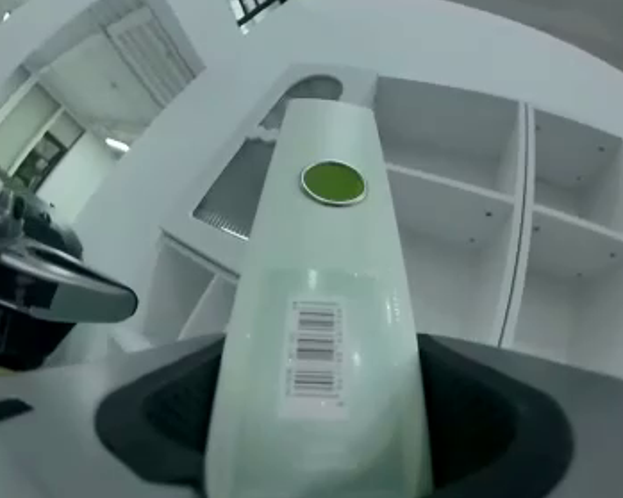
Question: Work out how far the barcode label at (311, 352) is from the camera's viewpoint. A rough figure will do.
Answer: 9 centimeters

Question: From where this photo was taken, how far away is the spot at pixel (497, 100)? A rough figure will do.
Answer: 52 centimeters

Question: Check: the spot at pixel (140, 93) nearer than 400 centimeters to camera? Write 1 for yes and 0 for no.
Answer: 1

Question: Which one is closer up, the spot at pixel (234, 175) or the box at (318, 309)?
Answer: the box at (318, 309)

